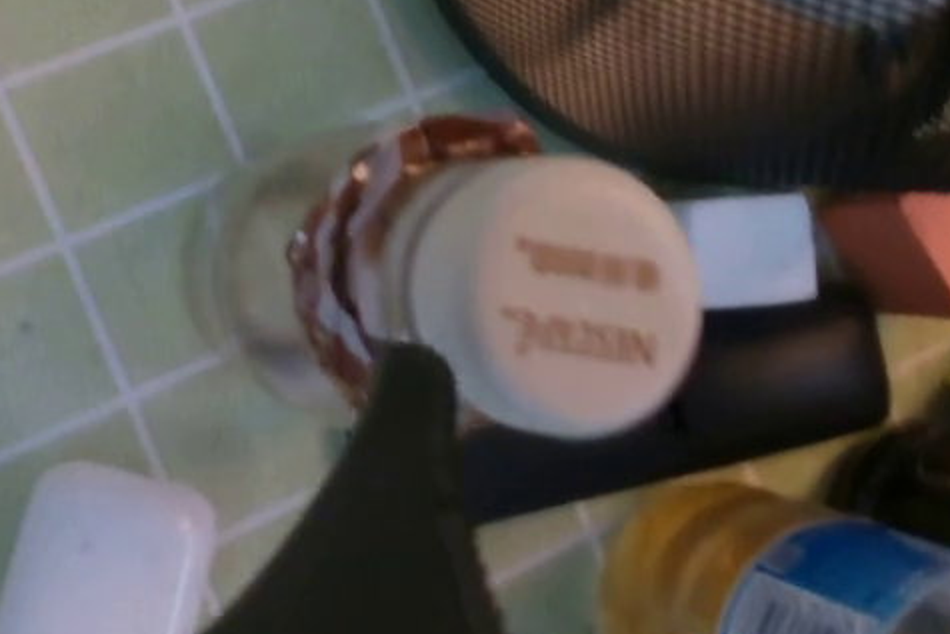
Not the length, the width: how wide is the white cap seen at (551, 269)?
33 mm.

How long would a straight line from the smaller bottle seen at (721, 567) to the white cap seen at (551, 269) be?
159 mm.

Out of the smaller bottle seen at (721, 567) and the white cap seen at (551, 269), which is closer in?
The white cap.

